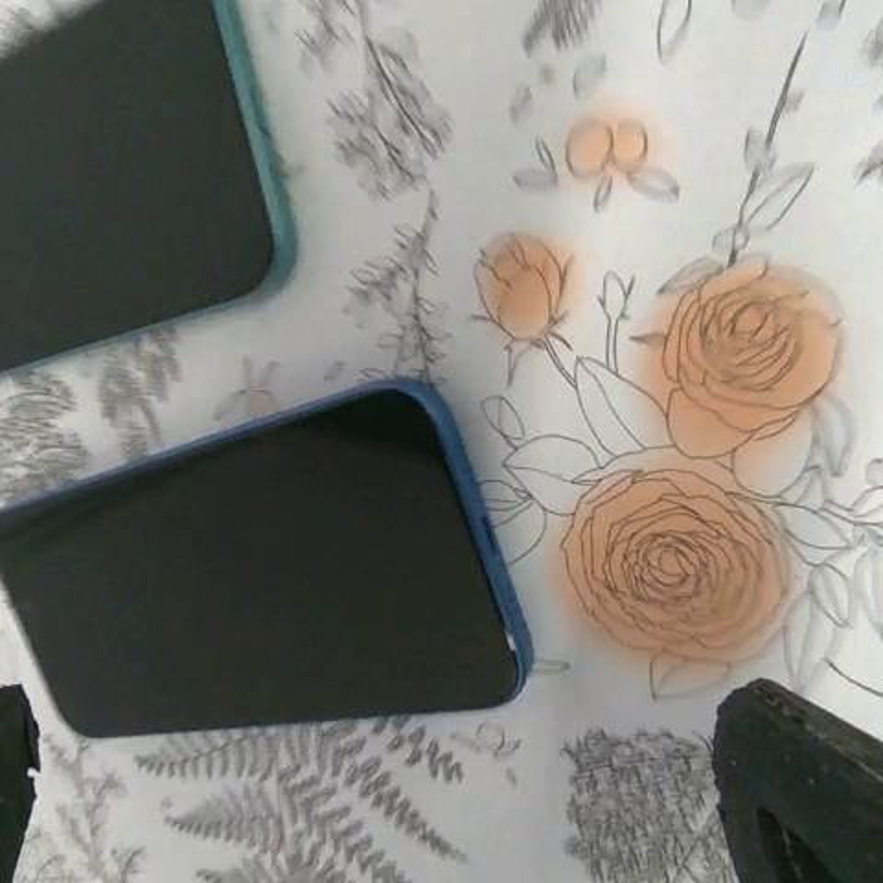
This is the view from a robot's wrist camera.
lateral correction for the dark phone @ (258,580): left
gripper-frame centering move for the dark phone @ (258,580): left by 0.025 m and down by 0.035 m
